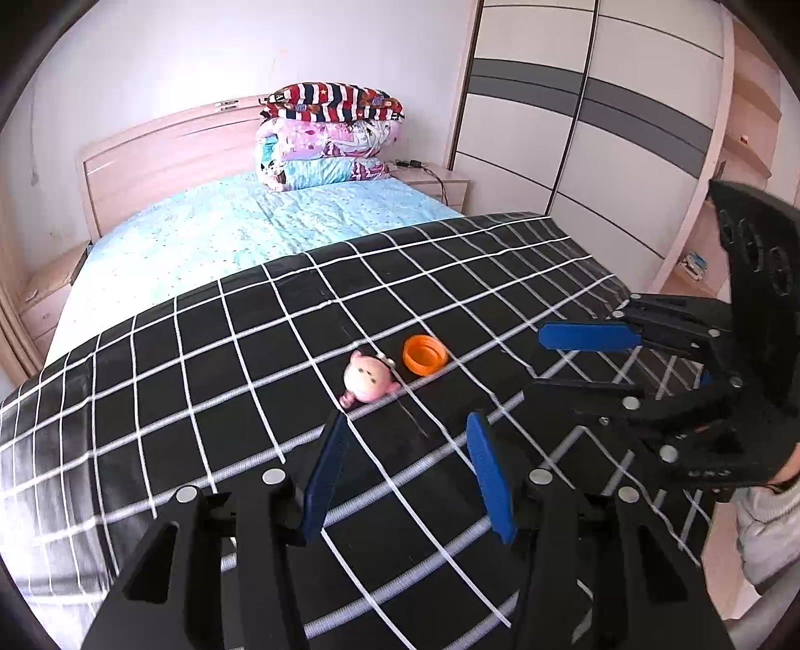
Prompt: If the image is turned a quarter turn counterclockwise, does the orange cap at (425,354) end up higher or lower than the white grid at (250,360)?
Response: higher

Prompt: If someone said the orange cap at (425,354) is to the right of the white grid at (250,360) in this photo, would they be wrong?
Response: no

